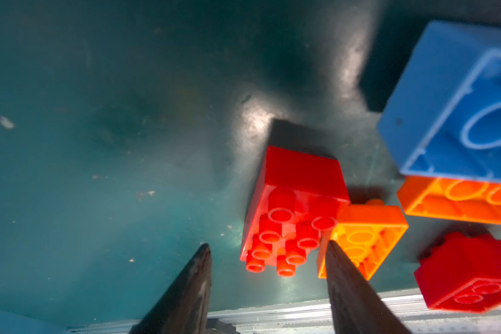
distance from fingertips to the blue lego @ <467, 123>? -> 8.7 cm
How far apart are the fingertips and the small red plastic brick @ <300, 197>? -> 4.0 cm
